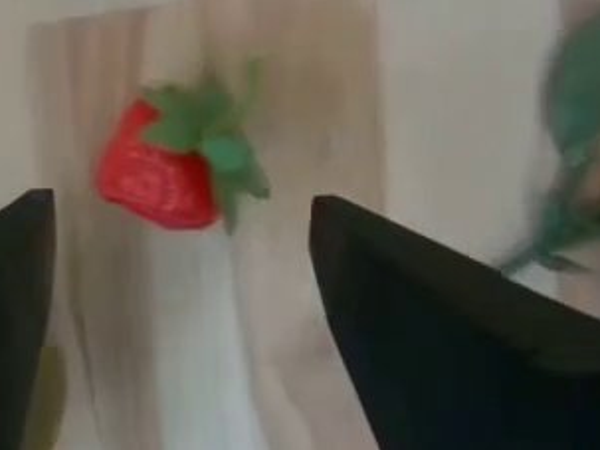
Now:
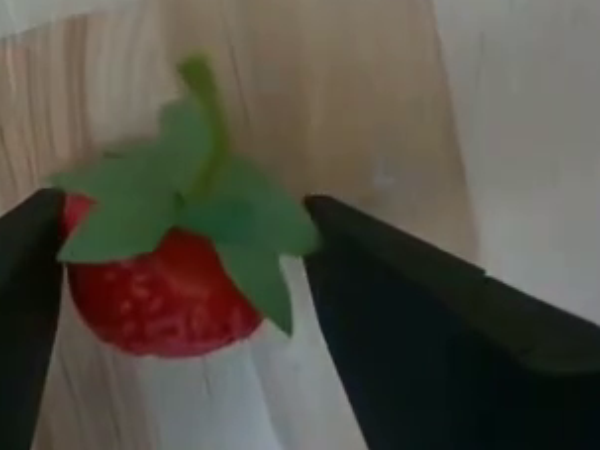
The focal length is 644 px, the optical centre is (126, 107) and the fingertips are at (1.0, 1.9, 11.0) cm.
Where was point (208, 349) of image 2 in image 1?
[187, 229]
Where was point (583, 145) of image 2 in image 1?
[464, 139]
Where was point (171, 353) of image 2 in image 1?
[167, 225]
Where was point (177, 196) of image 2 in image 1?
[198, 132]
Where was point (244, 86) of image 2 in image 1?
[246, 70]
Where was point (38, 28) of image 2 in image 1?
[114, 12]
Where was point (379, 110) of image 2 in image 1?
[335, 99]
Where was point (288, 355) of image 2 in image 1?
[250, 253]
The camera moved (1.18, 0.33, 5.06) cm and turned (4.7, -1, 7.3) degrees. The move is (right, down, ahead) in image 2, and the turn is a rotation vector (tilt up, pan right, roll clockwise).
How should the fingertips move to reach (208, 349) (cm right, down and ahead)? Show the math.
In image 1: (187, 229)
Lens distortion: small
Corrected for the turn = (187, 229) rotated by (-4.7, 1, -7.3) degrees = (218, 275)
Parallax in y = 275 - 349 = -74 px
Pixels from centre = 275 - 107 = 168 px
Depth = (focal length * move down - pixels from centre * move ahead) / parallax = (644 * 0.33 - 168 * 5.06) / (-74) = (212.52 - 850.08) / (-74) = -637.56 / (-74) = 8.6 cm
Right of the camera = (x - centre x) * depth / focal length = (208 - 126) * 8.6 / 644 = 1.1 cm
Down from the camera = (y - centre y) * depth / focal length = (349 - 107) * 8.6 / 644 = 3.2 cm
From the fingertips = (right, down, depth) - fingertips = (1.1, 3.2, 8.6) - (1.0, 1.9, 11.0) = (0.1, 1.3, -2.4) cm
Between the fingers? maybe
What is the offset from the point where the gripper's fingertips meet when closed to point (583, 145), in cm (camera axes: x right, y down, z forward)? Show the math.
In image 1: (464, 139)
Lens distortion: small
Corrected for the turn = (464, 139) rotated by (-4.7, 1, -7.3) degrees = (485, 148)
Parallax in x = 485 - 583 = -98 px
Pixels from centre = 485 - 126 = 359 px
Depth = (focal length * move right - pixels from centre * move ahead) / parallax = (644 * 1.18 - 359 * 5.06) / (-98) = (759.92 - 1816.54) / (-98) = -1056.62 / (-98) = 10.8 cm
Right of the camera = (x - centre x) * depth / focal length = (583 - 126) * 10.8 / 644 = 7.7 cm
Down from the camera = (y - centre y) * depth / focal length = (145 - 107) * 10.8 / 644 = 0.6 cm
From the fingertips = (right, down, depth) - fingertips = (7.7, 0.6, 10.8) - (1.0, 1.9, 11.0) = (6.7, -1.3, -0.2) cm
Between the fingers? no
